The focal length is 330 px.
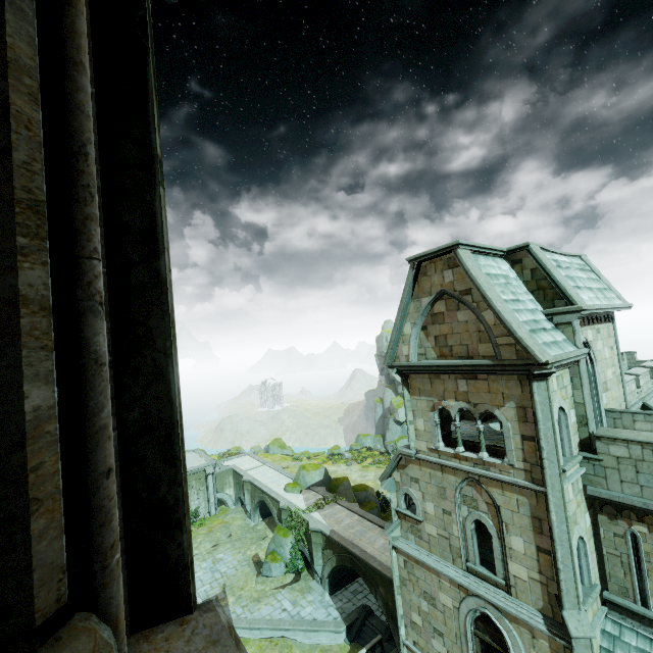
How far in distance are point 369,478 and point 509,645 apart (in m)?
35.7

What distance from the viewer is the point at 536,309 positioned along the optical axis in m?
12.6

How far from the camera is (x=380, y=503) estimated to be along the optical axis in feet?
125

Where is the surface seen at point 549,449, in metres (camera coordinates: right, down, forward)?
(7.11, 3.92, 10.41)

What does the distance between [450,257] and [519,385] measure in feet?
17.0

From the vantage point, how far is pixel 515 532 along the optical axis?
37.5 feet

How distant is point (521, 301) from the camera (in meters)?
12.4

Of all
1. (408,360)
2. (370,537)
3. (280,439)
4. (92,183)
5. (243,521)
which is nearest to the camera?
(92,183)

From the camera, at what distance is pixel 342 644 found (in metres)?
22.0

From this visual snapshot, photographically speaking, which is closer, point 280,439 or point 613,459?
point 613,459

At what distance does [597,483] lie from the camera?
11.3 meters

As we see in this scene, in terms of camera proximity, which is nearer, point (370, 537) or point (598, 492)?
point (598, 492)

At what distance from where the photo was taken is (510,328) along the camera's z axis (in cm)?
1052

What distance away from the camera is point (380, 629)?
21.8 m

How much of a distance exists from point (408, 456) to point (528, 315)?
7.86 m

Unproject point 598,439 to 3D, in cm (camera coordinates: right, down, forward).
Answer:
(939, 389, 1127)

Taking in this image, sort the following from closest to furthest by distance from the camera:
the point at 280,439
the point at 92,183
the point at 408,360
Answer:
the point at 92,183 → the point at 408,360 → the point at 280,439

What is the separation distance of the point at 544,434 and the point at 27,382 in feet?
42.0

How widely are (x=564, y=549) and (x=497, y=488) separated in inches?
92.2

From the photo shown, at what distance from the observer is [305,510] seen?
28.8m

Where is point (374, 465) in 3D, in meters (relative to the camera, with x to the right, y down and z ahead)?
(7.44, 21.38, 50.12)

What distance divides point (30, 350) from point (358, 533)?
28864 millimetres

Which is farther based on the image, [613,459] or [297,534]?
[297,534]
